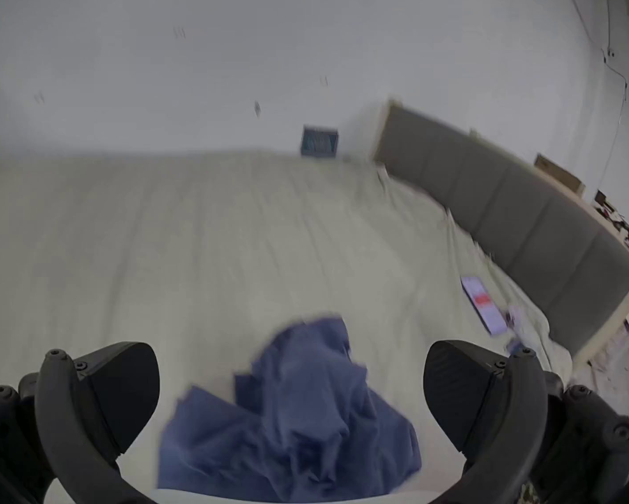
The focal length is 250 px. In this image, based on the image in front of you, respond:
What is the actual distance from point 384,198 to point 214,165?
593 millimetres

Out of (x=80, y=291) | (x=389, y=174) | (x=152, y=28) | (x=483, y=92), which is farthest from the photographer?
(x=483, y=92)

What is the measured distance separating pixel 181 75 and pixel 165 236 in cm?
67.4

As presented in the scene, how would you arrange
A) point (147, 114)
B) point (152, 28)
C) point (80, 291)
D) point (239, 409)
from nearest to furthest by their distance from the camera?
point (239, 409)
point (80, 291)
point (152, 28)
point (147, 114)

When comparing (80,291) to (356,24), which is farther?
(356,24)

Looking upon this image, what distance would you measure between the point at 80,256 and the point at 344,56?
45.12 inches

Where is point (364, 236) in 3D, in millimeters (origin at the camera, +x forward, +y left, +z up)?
(622, -125, 36)

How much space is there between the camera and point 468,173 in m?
0.68

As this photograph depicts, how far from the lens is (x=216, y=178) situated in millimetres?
697

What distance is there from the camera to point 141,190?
557 mm

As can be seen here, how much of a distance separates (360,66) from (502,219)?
2.797 ft

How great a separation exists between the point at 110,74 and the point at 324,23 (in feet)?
2.84

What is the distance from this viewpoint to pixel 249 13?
0.60 metres

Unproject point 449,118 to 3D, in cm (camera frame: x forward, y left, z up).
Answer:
(124.2, -84.2, 77.5)

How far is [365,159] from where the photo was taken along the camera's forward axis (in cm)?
121.7

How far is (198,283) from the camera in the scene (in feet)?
1.31

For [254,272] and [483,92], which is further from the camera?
[483,92]

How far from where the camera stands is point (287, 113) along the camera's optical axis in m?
0.94

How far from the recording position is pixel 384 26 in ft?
2.58

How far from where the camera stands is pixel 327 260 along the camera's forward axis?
0.53 metres

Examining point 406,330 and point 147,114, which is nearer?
point 406,330

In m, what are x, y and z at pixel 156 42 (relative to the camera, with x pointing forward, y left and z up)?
(0.547, 0.554, 0.729)

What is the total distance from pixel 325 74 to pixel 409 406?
112.2 cm
